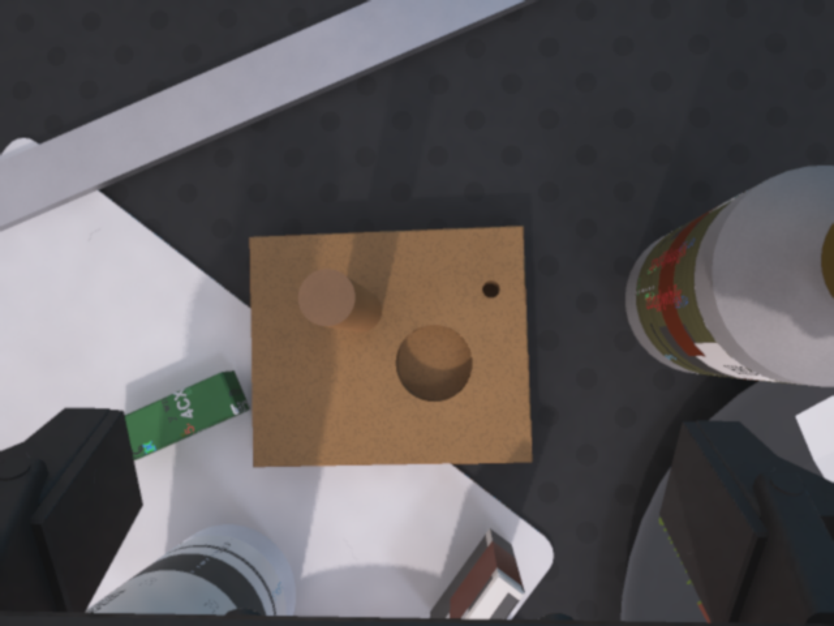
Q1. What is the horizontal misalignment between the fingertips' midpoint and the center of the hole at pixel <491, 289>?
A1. 5.0 cm

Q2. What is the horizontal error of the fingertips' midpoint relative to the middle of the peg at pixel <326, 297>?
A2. 4.5 cm

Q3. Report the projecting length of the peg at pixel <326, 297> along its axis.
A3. 6.4 cm

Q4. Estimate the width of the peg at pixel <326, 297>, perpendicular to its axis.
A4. 1.6 cm

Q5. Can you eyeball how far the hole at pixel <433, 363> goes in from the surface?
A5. 1.2 cm

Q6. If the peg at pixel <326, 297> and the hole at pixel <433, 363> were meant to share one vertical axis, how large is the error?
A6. 3.4 cm

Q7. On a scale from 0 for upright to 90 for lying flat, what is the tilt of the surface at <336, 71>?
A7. 90°

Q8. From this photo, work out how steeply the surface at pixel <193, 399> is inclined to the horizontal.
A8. 0°

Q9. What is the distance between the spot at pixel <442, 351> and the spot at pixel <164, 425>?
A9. 11.0 cm

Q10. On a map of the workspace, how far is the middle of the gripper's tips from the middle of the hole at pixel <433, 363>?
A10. 1.6 cm

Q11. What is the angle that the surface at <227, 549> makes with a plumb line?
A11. 0°

